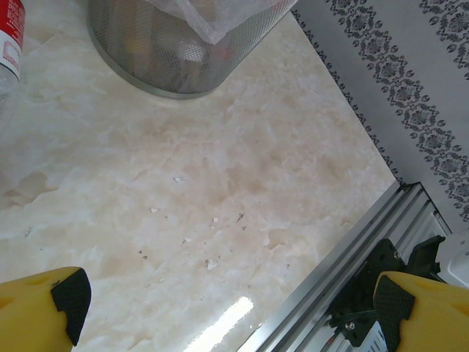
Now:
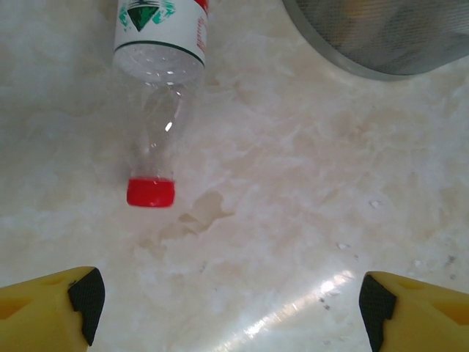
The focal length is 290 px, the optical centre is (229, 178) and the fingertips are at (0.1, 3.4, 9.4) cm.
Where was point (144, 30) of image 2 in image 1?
out of view
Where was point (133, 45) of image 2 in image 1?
out of view
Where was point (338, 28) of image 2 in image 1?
[128, 60]
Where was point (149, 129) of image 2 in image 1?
out of view
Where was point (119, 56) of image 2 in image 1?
out of view
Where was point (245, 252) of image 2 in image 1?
[68, 218]
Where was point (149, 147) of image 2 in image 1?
out of view
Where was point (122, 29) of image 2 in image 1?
out of view
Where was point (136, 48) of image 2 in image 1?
out of view
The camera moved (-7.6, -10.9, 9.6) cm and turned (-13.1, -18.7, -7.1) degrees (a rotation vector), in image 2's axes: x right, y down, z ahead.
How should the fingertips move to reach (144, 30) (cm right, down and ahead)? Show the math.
Match in image 1: out of view, so can't triangulate
Estimated depth ≈ 17.5 cm
Right of the camera = (x - centre x) × depth / focal length = (144 - 229) × 17.5 / 290 = -5.1 cm
Down from the camera = (y - centre y) × depth / focal length = (30 - 178) × 17.5 / 290 = -8.9 cm
Offset = (right, down, depth) - fingertips = (-5.1, -8.9, 17.5) - (0.1, 3.4, 9.4) = (-5.2, -12.3, 8.1) cm
Between the fingers? no
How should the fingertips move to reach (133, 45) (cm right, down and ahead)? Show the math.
Match in image 1: out of view, so can't triangulate
Estimated depth ≈ 17.9 cm
Right of the camera = (x - centre x) × depth / focal length = (133 - 229) × 17.9 / 290 = -5.9 cm
Down from the camera = (y - centre y) × depth / focal length = (45 - 178) × 17.9 / 290 = -8.2 cm
Offset = (right, down, depth) - fingertips = (-5.9, -8.2, 17.9) - (0.1, 3.4, 9.4) = (-6.0, -11.6, 8.5) cm
Between the fingers? no
